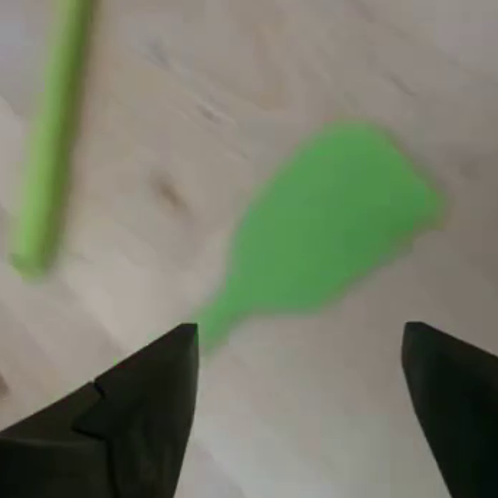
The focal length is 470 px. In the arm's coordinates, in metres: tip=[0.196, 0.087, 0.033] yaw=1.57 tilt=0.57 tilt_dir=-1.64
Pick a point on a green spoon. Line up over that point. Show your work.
Green spoon: pixel (346, 203)
Where the gripper would land: (353, 293)
Offset right in the picture ≈ -0.004 m
Offset up in the picture ≈ 0.026 m
Picture right, in the arm's axes = (cos(yaw), sin(yaw)) = (cos(1.57), sin(1.57)) = (0.001, 1.000)
Picture up, in the arm's axes = (-sin(yaw), cos(yaw)) = (-1.000, 0.001)
Move = offset right × picture right + offset up × picture up = -0.004 × (0.001, 1.000) + 0.026 × (-1.000, 0.001) = (-0.026, -0.004) m
Target = tip + move = (0.196, 0.087) + (-0.026, -0.004) = (0.170, 0.083) m
Length of the move = √((-0.026)² + (-0.004)²) = 0.026 m
Lined up already (within 0.02 m)? 0.026 ≥ 0.02, so no
